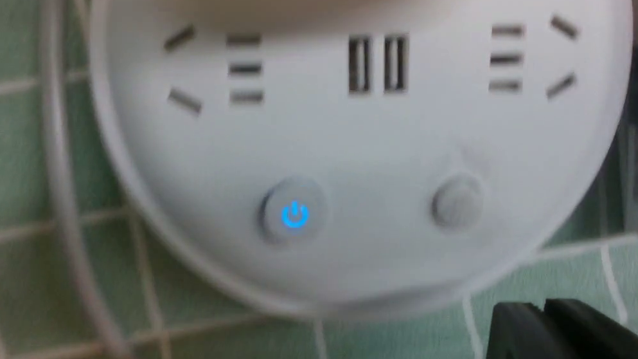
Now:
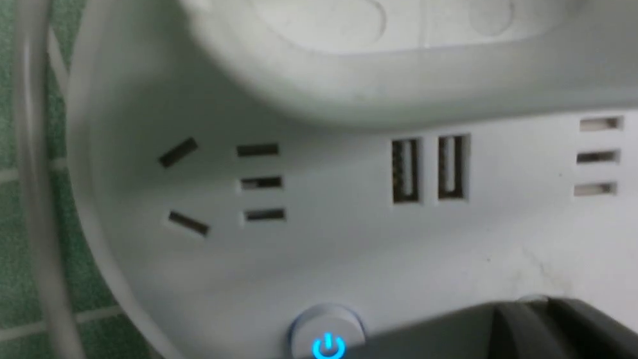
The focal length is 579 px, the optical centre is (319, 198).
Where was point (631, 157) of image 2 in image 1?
[532, 61]
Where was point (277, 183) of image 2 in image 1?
[258, 69]
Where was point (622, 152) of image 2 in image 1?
[525, 56]
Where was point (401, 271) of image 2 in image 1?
[356, 150]
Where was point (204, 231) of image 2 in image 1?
[198, 110]
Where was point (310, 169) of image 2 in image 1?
[284, 59]
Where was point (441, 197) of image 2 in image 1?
[386, 88]
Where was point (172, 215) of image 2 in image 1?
[172, 93]
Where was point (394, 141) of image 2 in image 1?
[351, 41]
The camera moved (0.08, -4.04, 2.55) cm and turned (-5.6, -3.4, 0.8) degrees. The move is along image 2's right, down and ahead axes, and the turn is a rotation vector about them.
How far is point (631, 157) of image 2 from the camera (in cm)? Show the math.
Same point in image 1: (532, 61)
Lens distortion: small
Without the rotation = (532, 61) rotated by (5.6, 3.4, -0.8) degrees = (576, -8)
Disparity in y = -8 - 157 = -165 px
Pixels from centre = -8 - 198 = -206 px
Depth = (focal length * move down - pixels from centre * move ahead) / disparity = (579 * (-4.04) - (-206) * 2.55) / (-165) = (-2339.16 - (-525.3)) / (-165) = -1813.86 / (-165) = 11.0 cm
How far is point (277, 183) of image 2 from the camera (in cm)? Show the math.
Same point in image 1: (258, 69)
Lens distortion: small
Without the rotation = (258, 69) rotated by (5.6, 3.4, -0.8) degrees = (289, 9)
Disparity in y = 9 - 183 = -174 px
Pixels from centre = 9 - 198 = -189 px
Depth = (focal length * move down - pixels from centre * move ahead) / disparity = (579 * (-4.04) - (-189) * 2.55) / (-174) = (-2339.16 - (-481.95)) / (-174) = -1857.21 / (-174) = 10.7 cm
